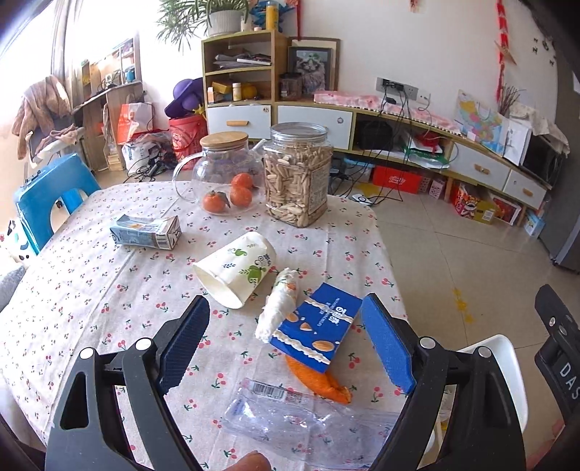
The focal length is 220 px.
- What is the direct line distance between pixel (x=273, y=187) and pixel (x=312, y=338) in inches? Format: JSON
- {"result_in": 9.3}
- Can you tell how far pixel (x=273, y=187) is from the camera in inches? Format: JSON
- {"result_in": 13.5}
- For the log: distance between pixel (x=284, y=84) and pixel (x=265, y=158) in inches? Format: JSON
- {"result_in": 35.7}
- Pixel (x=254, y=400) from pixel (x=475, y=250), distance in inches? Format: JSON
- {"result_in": 44.1}
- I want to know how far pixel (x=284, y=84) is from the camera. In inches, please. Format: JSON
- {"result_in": 36.7}
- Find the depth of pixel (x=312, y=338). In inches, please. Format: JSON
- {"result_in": 7.1}
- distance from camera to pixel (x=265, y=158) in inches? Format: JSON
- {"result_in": 12.5}
